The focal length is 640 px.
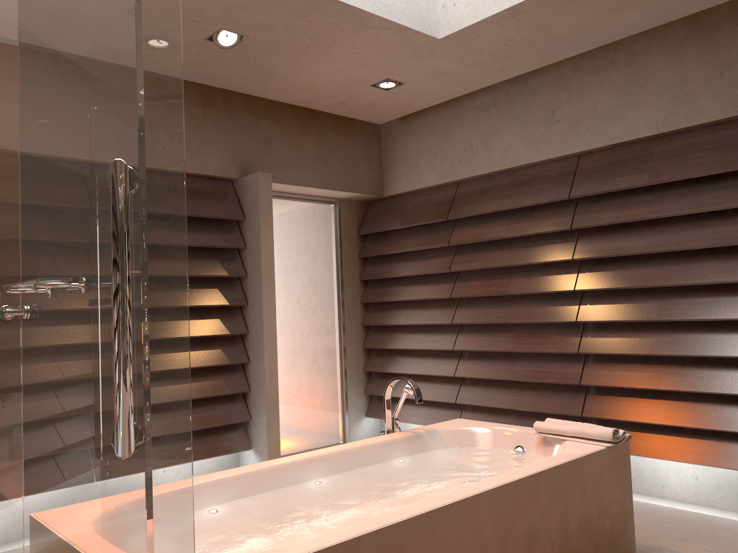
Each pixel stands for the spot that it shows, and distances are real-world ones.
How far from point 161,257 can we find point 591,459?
6.56 ft

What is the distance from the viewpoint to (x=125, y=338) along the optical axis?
2.75ft

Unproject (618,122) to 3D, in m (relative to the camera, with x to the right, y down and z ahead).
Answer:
(1.47, -0.91, 3.77)

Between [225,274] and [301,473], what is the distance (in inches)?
76.2

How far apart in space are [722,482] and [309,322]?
9.63 ft

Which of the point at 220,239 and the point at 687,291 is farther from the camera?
the point at 220,239

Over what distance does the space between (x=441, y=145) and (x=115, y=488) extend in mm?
4187

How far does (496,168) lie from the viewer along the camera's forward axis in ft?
14.5

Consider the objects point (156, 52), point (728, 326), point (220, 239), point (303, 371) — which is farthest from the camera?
point (303, 371)

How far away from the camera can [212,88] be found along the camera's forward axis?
13.9ft

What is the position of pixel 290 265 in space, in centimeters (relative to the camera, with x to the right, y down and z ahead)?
(-61, -9, 492)

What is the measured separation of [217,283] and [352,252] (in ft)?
4.76

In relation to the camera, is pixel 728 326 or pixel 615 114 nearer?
pixel 728 326

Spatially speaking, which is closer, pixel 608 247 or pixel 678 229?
pixel 678 229

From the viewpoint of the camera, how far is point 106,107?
0.93 m

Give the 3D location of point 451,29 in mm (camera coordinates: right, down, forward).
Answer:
(431, -1289, 3339)

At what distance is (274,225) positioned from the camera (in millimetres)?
4842

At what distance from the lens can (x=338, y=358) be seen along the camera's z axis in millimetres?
5178

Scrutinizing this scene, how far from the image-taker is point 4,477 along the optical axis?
2.82 ft

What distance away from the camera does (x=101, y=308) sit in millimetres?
909

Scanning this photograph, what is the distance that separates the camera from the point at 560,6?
121 inches

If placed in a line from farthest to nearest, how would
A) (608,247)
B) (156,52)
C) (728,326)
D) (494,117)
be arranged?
(494,117), (608,247), (728,326), (156,52)

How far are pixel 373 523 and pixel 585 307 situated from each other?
2571 mm
